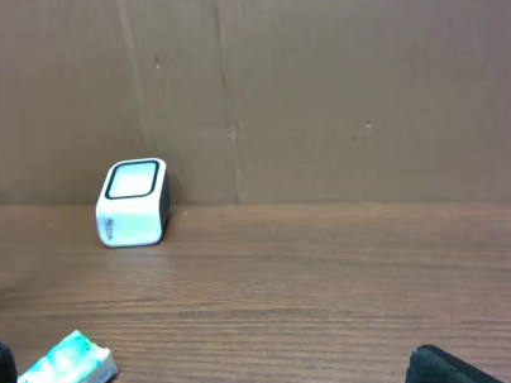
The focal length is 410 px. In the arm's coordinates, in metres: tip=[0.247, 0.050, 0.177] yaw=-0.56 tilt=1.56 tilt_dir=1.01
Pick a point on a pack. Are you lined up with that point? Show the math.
Pack: at (63, 379)
Going straight down, the gripper lands: below the picture
Offset right in the picture ≈ -0.139 m
Offset up in the picture ≈ 0.161 m
Picture right, in the arm's axes = (cos(yaw), sin(yaw)) = (cos(-0.56), sin(-0.56)) = (0.847, -0.531)
Picture up, in the arm's axes = (-sin(yaw), cos(yaw)) = (0.531, 0.847)
Move = offset right × picture right + offset up × picture up = -0.139 × (0.847, -0.531) + 0.161 × (0.531, 0.847) = (-0.032, 0.210) m
Goal = tip + move = (0.247, 0.050) + (-0.032, 0.210) = (0.215, 0.260) m
Distance to move = √((-0.032)² + 0.210²) = 0.212 m
Lined up (within 0.02 m)? 0.212 ≥ 0.02, so no
